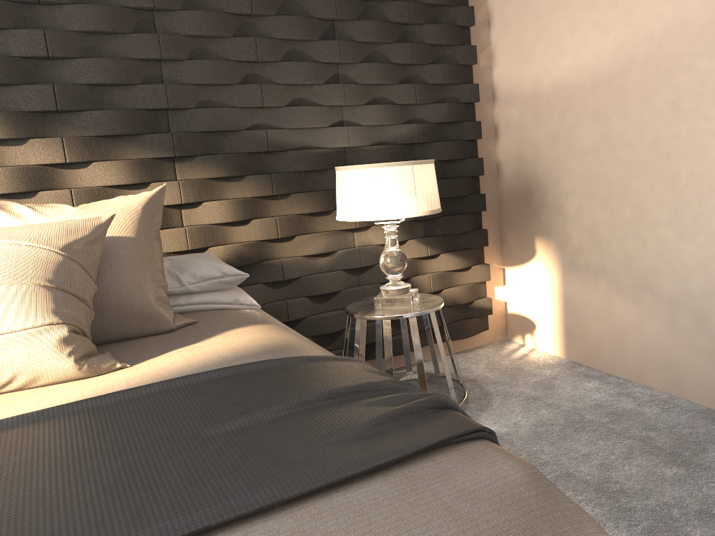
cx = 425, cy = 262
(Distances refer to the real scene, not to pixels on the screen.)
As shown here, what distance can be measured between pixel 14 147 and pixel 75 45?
45cm

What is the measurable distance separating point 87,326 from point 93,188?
1.04 meters

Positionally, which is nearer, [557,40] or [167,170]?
[167,170]

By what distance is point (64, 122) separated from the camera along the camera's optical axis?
240 cm

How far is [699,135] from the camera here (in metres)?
2.41

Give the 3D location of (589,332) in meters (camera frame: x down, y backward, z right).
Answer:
(0.36, -3.10, 0.83)

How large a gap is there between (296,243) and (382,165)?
70cm

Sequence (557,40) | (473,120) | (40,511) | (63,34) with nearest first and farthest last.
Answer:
1. (40,511)
2. (63,34)
3. (557,40)
4. (473,120)

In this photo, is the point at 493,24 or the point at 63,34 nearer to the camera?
the point at 63,34

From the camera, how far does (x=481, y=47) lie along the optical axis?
3.43 m

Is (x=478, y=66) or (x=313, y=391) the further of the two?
(x=478, y=66)

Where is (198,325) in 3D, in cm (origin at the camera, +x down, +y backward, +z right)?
(21, -202, -75)

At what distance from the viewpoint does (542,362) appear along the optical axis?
128 inches

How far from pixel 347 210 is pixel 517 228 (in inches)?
49.8

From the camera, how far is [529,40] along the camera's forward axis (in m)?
3.17

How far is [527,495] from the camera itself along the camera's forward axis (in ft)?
3.33

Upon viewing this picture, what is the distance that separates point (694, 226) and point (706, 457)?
903mm

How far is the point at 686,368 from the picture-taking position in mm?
2626

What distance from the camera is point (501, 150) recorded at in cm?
350

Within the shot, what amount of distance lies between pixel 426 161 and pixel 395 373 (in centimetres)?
125

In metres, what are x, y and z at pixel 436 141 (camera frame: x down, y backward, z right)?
(-0.64, -3.26, 0.06)

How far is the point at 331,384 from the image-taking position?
54.2 inches

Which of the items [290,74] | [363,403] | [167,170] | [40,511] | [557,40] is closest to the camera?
[40,511]
